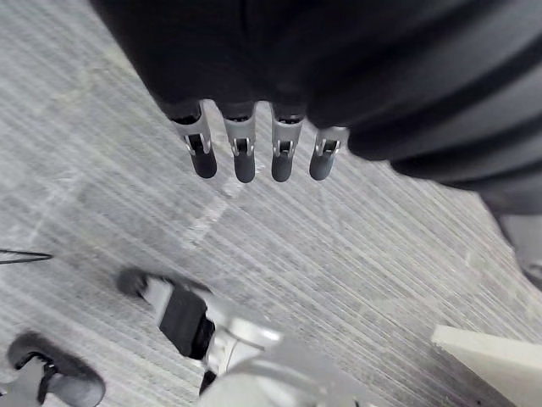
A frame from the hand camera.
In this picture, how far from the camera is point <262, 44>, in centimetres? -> I'd say 6.3 centimetres.
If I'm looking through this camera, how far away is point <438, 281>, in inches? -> Roughly 30.7 inches from the viewpoint.
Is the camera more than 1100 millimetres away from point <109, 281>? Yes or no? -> no
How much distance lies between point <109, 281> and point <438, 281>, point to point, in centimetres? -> They're about 86.6 centimetres apart.
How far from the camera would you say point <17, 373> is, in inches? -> About 17.1 inches from the camera.
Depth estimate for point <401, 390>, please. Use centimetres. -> About 68.6 centimetres from the camera.
